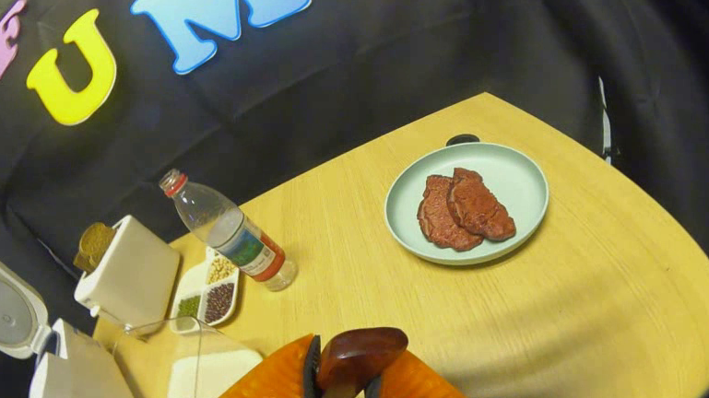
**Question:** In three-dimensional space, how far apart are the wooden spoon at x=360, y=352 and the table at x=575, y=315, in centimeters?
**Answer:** ~23.1 centimeters

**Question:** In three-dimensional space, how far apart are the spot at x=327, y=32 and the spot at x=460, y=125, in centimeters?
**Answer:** ~36.0 centimeters

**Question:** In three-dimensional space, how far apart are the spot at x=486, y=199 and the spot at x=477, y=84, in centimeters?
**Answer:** ~49.2 centimeters

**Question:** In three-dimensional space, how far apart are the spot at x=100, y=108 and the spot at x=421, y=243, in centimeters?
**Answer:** ~82.2 centimeters

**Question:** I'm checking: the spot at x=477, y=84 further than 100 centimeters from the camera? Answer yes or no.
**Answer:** no

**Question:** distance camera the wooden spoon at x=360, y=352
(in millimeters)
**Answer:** Roughly 85 millimeters from the viewpoint.

